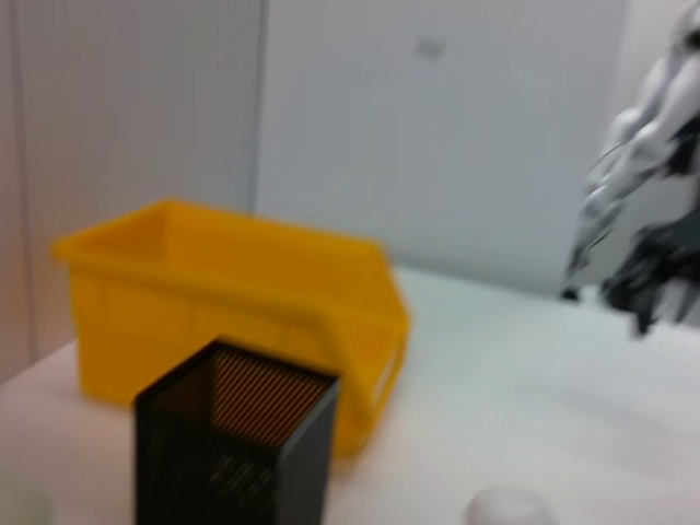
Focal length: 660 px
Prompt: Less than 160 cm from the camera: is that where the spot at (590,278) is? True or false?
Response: false

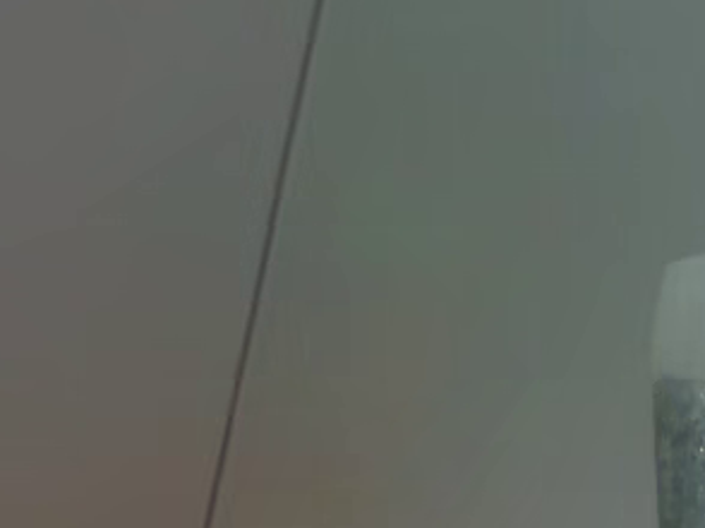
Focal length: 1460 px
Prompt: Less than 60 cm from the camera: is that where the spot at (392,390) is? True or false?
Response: true

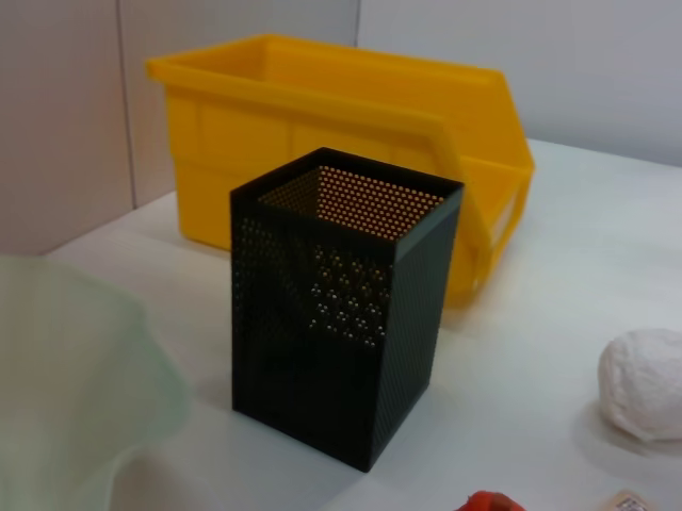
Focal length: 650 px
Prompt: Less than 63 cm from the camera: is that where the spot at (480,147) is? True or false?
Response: true

